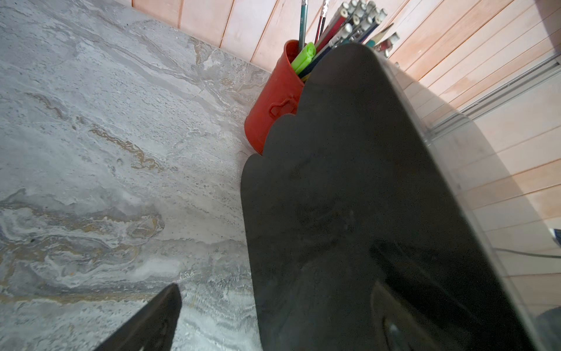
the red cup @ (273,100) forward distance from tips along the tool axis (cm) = 18.3
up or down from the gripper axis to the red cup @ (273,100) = up
